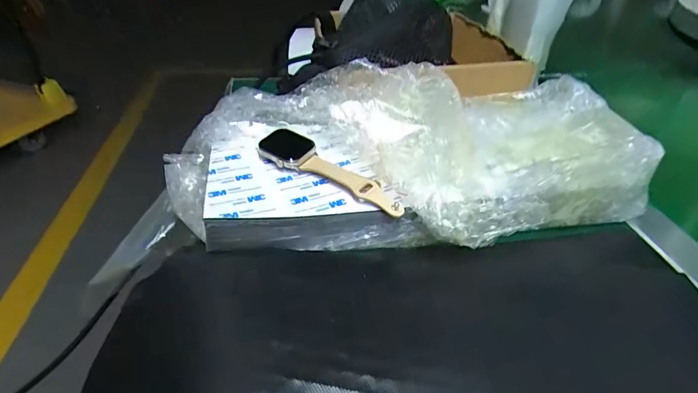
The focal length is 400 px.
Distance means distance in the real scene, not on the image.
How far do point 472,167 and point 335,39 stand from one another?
6.62 inches

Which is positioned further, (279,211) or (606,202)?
(606,202)

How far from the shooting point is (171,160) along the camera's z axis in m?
0.335

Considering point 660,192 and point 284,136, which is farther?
point 660,192

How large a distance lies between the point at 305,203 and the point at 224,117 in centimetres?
13.1

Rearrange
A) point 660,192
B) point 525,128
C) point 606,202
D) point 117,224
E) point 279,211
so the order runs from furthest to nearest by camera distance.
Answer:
1. point 660,192
2. point 117,224
3. point 525,128
4. point 606,202
5. point 279,211

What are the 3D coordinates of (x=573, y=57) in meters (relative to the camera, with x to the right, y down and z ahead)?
(0.850, -0.528, 1.520)

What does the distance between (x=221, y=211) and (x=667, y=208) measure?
0.868 m

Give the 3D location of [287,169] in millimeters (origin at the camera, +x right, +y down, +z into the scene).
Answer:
(-48, -21, 314)

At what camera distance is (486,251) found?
315mm

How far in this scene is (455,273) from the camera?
32.0cm

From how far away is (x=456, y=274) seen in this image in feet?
1.051

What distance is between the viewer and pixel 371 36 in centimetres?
36.5

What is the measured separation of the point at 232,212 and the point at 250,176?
45 millimetres

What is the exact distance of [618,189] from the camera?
305mm

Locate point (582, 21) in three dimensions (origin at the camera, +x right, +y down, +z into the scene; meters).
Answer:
(0.813, -0.610, 1.397)

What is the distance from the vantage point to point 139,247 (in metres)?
0.365

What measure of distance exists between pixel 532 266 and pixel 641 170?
0.349 ft

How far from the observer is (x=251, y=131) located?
1.131 ft

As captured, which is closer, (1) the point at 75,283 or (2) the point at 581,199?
(2) the point at 581,199

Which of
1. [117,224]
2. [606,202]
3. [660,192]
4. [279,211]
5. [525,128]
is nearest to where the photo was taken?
[279,211]

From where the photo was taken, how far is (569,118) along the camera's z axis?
0.362 metres

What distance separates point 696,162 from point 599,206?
0.616m
